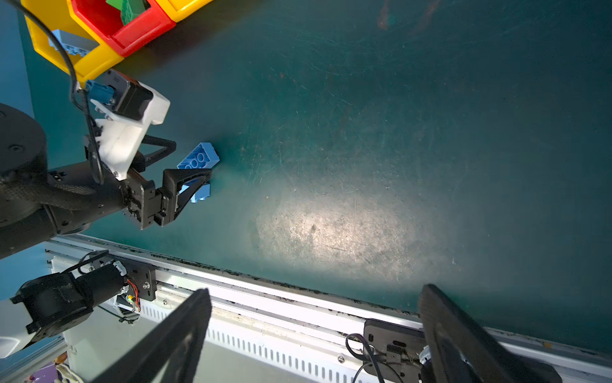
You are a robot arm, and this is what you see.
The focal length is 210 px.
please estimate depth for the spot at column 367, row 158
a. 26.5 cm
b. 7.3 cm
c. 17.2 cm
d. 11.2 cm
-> a.
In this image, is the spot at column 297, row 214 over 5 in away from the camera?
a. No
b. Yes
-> b.
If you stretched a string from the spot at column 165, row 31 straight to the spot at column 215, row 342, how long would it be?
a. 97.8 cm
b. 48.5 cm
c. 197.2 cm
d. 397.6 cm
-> b.
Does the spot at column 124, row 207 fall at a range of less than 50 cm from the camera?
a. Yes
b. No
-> a.
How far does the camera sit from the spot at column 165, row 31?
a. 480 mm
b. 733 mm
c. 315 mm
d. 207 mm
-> c.
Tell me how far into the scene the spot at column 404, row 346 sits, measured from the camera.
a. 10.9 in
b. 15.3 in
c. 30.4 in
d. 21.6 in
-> a.
